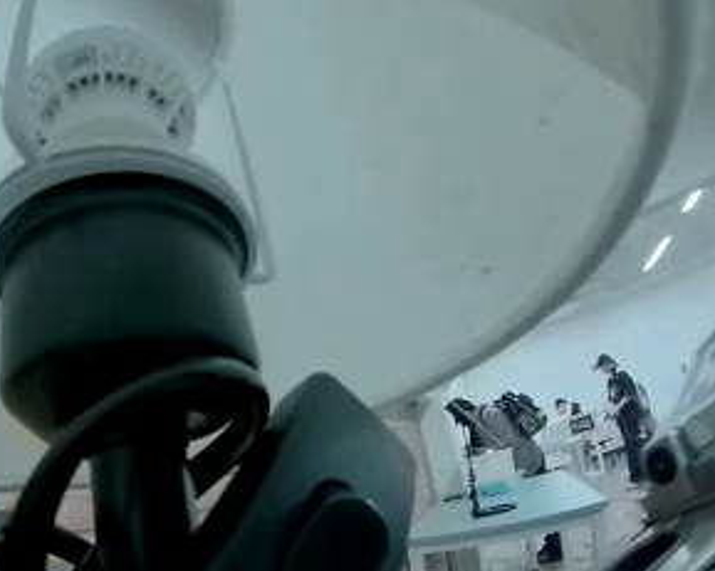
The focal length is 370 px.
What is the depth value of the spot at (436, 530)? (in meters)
1.454 meters, roughly.

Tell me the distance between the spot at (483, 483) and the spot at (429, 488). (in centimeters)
Best guess: 34.1 centimeters.

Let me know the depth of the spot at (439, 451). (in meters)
2.561 meters from the camera.

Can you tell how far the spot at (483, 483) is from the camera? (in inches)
Approximately 83.0 inches.

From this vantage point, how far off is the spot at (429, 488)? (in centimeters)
It's 224.4 centimeters away.

